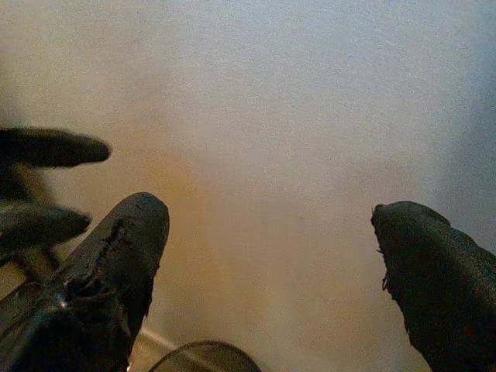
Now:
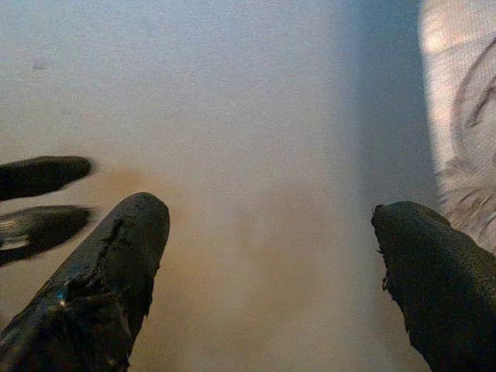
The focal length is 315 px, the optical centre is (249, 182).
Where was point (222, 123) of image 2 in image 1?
[306, 105]
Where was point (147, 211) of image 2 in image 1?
on the gripper
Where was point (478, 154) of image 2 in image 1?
out of view
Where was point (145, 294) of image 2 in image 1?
on the gripper
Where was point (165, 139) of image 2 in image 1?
[237, 105]
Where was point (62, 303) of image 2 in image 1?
on the gripper
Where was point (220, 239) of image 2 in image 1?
[269, 231]
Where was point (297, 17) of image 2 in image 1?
out of view
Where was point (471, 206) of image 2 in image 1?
out of view
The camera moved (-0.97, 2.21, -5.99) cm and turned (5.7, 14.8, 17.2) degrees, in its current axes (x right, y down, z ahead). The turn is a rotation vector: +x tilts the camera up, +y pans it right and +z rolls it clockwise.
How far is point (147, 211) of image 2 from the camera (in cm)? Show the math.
Match in image 1: it moves with the camera, so can't triangulate
Depth ≈ 8.9 cm
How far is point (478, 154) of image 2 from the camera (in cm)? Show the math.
Match in image 1: out of view, so can't triangulate
Depth ≈ 16.0 cm
